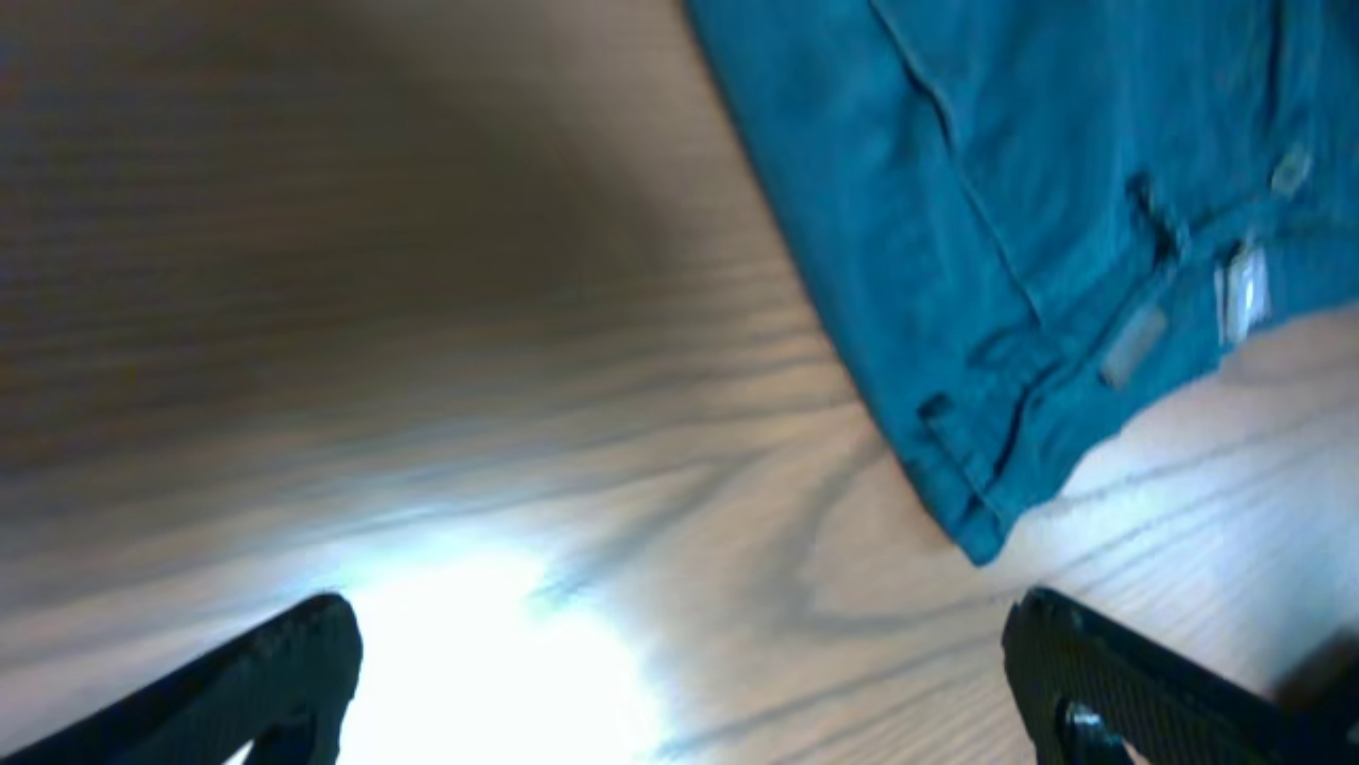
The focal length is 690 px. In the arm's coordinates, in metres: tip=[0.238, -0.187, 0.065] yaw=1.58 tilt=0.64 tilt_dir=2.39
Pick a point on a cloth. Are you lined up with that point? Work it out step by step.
Cloth: pixel (1030, 160)
Where the gripper would land, going straight down: (537, 526)
Offset right in the image ≈ 0.163 m
Offset up in the image ≈ 0.108 m
Image right, in the arm's axes = (cos(yaw), sin(yaw)) = (cos(1.58), sin(1.58)) = (-0.009, 1.000)
Image up, in the arm's axes = (-sin(yaw), cos(yaw)) = (-1.000, -0.009)
Move = offset right × image right + offset up × image up = 0.163 × (-0.009, 1.000) + 0.108 × (-1.000, -0.009) = (-0.109, 0.162) m
Goal = tip + move = (0.238, -0.187) + (-0.109, 0.162) = (0.129, -0.025) m
Length of the move = √((-0.109)² + 0.162²) = 0.195 m
Lined up (within 0.02 m)? 0.195 ≥ 0.02, so no
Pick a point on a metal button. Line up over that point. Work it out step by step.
Metal button: pixel (1296, 166)
Where the gripper would land, going straight down: (537, 526)
Offset right in the image ≈ 0.344 m
Offset up in the image ≈ 0.132 m
Image right, in the arm's axes = (cos(yaw), sin(yaw)) = (cos(1.58), sin(1.58)) = (-0.009, 1.000)
Image up, in the arm's axes = (-sin(yaw), cos(yaw)) = (-1.000, -0.009)
Move = offset right × image right + offset up × image up = 0.344 × (-0.009, 1.000) + 0.132 × (-1.000, -0.009) = (-0.135, 0.343) m
Goal = tip + move = (0.238, -0.187) + (-0.135, 0.343) = (0.103, 0.156) m
Length of the move = √((-0.135)² + 0.343²) = 0.369 m
Lined up before moving (within 0.02 m)? 0.369 ≥ 0.02, so no
